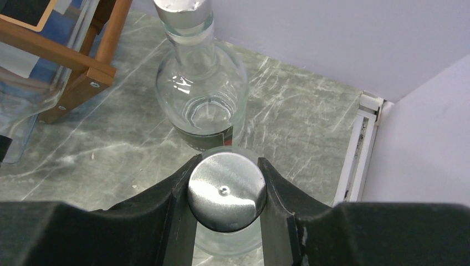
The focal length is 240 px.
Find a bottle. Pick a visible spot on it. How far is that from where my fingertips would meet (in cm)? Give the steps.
Where the fingertips would meet: pixel (230, 162), depth ≈ 14.9 cm
Bottle: pixel (201, 88), depth ≈ 21.0 cm
Forward = object depth - fingertip depth = 21.0 - 14.9 = 6.1 cm
Right of the fingertips ≈ -2.7 cm
Down from the fingertips ≈ -5.7 cm
Straight-line distance = √(forward² + right² + down²) = √(6.1² + (-2.7)² + (-5.7)²) = 8.8 cm
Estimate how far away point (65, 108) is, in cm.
27.6
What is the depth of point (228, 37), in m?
0.406
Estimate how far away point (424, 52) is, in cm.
29.4
